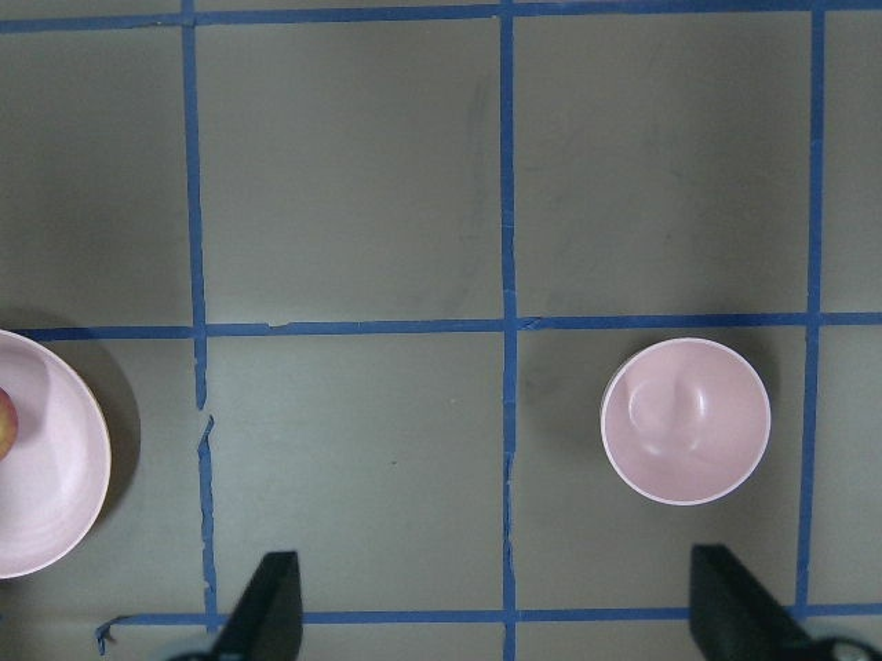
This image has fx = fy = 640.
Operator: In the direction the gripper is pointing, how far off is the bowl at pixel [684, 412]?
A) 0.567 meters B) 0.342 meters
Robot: B) 0.342 meters
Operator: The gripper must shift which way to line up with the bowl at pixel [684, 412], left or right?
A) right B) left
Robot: A) right
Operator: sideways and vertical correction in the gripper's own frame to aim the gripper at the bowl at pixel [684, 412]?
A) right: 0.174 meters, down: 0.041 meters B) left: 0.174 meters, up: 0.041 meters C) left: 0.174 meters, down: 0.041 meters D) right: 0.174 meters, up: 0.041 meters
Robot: A) right: 0.174 meters, down: 0.041 meters
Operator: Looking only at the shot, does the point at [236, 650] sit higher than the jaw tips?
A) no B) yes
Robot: A) no
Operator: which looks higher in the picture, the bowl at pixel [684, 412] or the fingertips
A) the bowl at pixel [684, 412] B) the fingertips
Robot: A) the bowl at pixel [684, 412]
